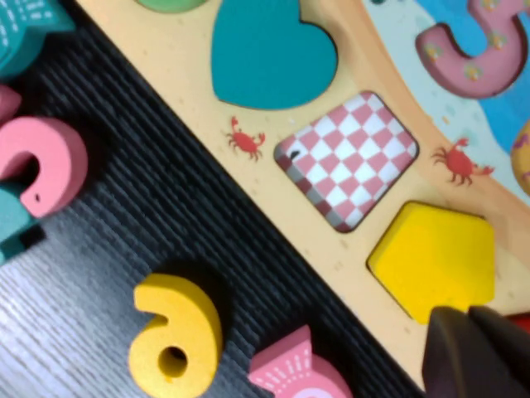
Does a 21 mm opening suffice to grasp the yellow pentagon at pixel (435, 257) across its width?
No.

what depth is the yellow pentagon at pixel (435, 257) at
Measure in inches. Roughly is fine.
Approx. 6 in.

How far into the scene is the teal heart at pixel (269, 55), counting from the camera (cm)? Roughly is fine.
Approx. 14 cm.

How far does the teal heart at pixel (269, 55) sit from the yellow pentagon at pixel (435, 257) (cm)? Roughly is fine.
Approx. 7 cm.

